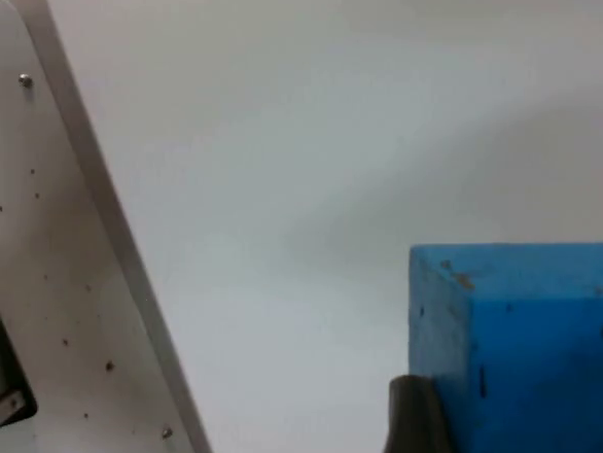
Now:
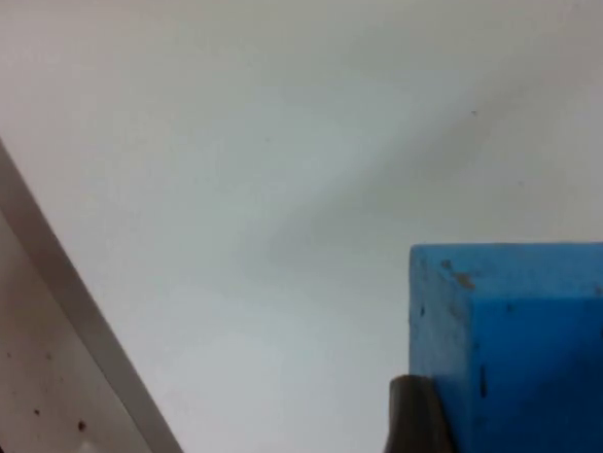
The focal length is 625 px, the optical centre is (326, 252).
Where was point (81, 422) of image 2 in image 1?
[110, 363]
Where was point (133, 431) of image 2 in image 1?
[161, 384]
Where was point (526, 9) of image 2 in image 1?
out of view
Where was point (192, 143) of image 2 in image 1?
[307, 120]
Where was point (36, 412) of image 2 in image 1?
[65, 342]
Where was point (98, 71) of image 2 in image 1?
[208, 3]
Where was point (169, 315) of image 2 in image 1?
[236, 323]
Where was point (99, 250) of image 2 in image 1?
[169, 229]
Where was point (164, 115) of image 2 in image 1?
[279, 77]
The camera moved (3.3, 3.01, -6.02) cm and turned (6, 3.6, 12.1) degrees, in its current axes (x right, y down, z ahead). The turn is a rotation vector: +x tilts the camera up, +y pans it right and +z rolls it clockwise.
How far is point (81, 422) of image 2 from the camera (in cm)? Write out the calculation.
Same point in image 1: (110, 363)
Lens distortion: small
With the camera's turn undone = (110, 363) rotated by (-6, -3.6, -12.1) degrees = (95, 485)
Shift in y = 485 - 422 = 63 px
Pixels from centre = 485 - 252 = 233 px
Depth = (focal length * move down - pixels from centre * move ahead) / shift = (625 * 3.01 - 233 * (-6.02)) / 63 = (1881.25 - (-1402.66)) / 63 = 3283.91 / 63 = 52.1 cm
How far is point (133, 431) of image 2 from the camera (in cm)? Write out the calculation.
Same point in image 1: (161, 384)
Lens distortion: small
With the camera's turn undone = (161, 384) rotated by (-6, -3.6, -12.1) degrees = (153, 495)
Shift in y = 495 - 431 = 64 px
Pixels from centre = 495 - 252 = 243 px
Depth = (focal length * move down - pixels from centre * move ahead) / shift = (625 * 3.01 - 243 * (-6.02)) / 64 = (1881.25 - (-1462.86)) / 64 = 3344.11 / 64 = 52.3 cm
